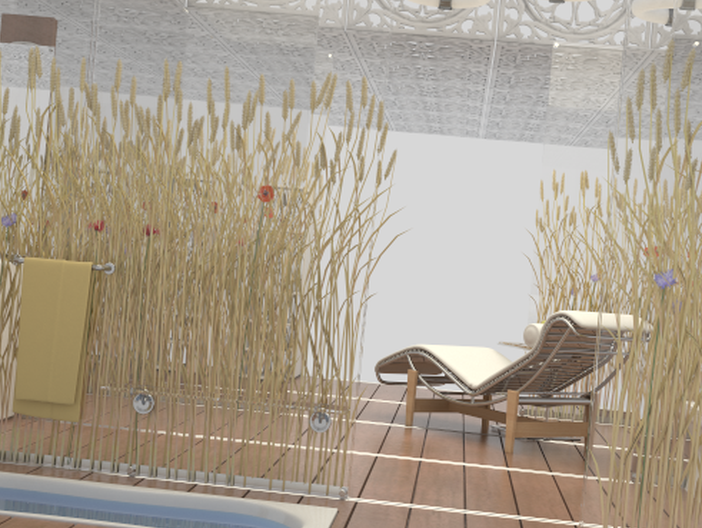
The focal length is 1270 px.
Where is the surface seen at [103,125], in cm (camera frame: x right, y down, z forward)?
(-102, -57, 523)

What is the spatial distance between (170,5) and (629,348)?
97.9 inches

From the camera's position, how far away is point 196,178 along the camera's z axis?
5196 mm

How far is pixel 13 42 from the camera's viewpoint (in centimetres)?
527

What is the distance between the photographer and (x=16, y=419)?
5.26m

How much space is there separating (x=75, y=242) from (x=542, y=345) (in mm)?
2724

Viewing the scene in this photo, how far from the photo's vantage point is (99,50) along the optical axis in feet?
17.2

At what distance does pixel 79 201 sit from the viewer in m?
5.24

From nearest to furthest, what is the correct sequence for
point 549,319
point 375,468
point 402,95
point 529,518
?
point 529,518
point 375,468
point 549,319
point 402,95

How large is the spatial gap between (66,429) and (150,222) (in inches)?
36.4

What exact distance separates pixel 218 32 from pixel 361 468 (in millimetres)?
2143

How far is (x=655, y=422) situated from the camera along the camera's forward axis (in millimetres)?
3806

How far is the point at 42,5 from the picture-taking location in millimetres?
5257

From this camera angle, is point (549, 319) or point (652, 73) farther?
point (549, 319)

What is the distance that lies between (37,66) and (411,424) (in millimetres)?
3418

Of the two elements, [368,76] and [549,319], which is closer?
[368,76]

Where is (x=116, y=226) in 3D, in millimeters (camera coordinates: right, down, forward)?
(-966, -153, 5225)

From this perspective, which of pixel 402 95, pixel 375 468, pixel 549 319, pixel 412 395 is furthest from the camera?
pixel 402 95

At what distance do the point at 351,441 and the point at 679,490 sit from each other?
166 centimetres

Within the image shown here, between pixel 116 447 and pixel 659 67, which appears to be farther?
pixel 116 447

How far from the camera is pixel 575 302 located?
8.77 meters

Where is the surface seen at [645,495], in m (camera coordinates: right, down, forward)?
(0.88, 0.70, 3.81)

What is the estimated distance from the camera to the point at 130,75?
5224mm
